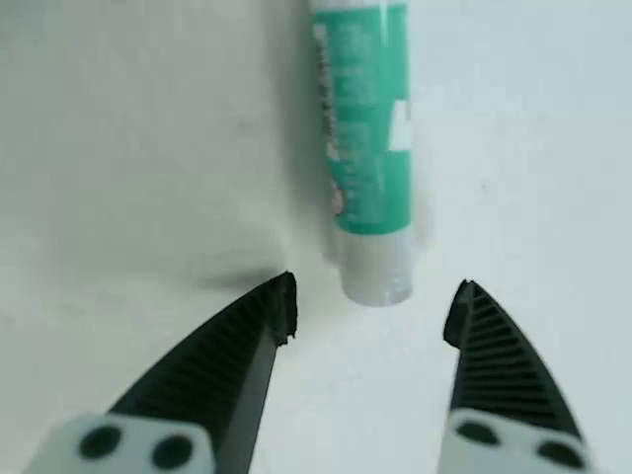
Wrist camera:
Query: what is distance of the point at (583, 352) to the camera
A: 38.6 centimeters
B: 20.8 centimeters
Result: B
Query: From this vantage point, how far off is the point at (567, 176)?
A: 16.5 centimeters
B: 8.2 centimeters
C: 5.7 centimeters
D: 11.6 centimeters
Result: A
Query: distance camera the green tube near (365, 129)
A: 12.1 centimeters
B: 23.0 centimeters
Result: A
